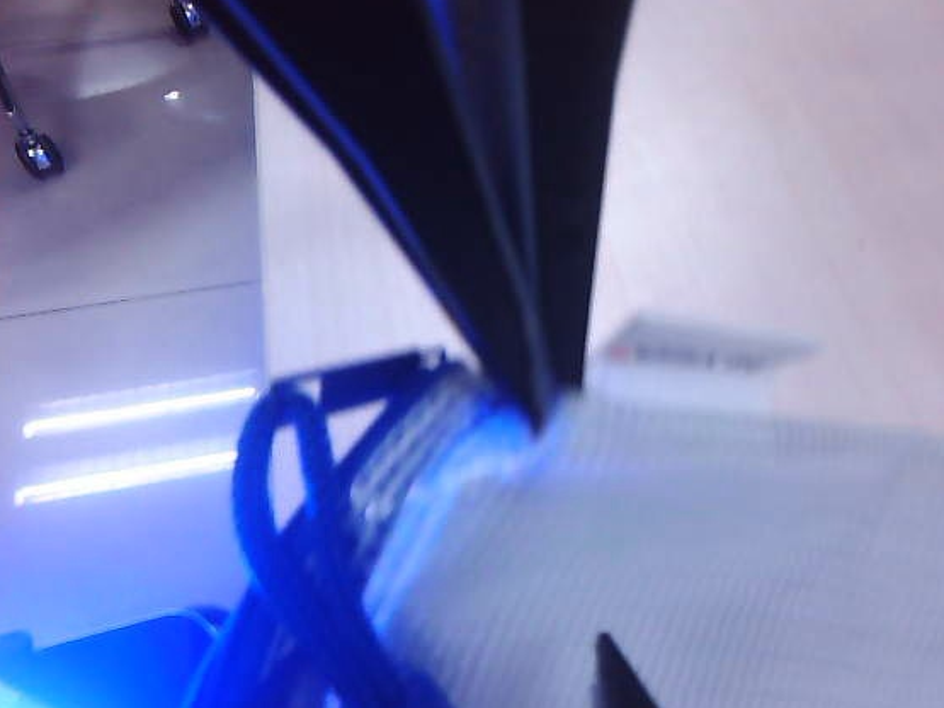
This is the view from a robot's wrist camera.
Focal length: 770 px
**Determine the left-right offset of the fine woven-looking grid at (813, 589) from the fingertips.**
7.5 centimeters right

**How far forward must the end effector still travel before its fingertips draw level with the fine woven-looking grid at (813, 589)?**
7.0 centimeters

